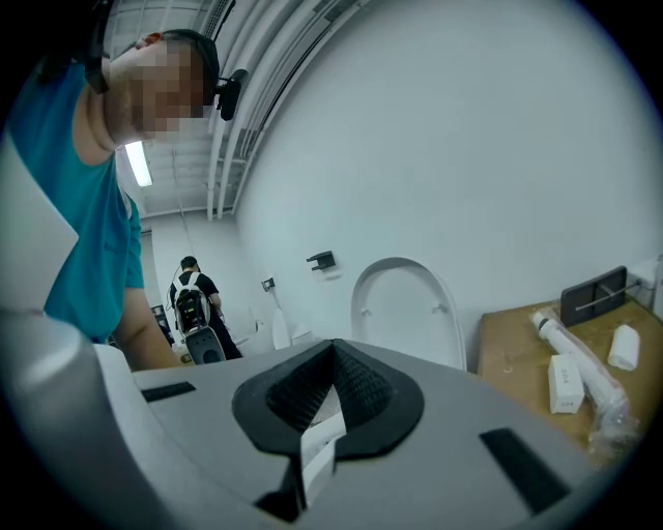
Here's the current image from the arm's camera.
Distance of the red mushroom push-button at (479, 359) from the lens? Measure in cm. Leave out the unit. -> No red mushroom push-button in view.
